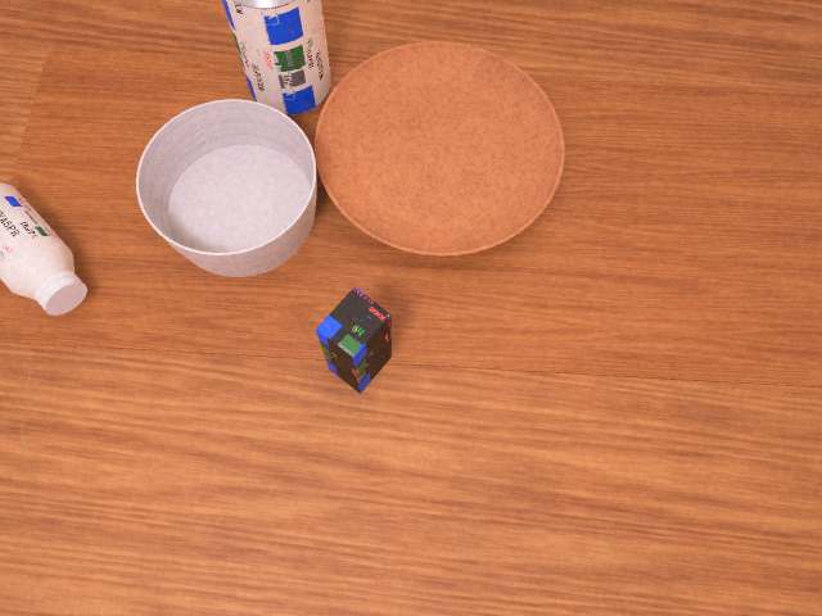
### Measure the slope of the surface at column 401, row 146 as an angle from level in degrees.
0

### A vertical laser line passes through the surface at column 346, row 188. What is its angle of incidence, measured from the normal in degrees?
26

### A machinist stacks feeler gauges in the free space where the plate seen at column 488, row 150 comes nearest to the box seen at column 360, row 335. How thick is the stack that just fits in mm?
62

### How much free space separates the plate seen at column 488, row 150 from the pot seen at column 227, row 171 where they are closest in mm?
5

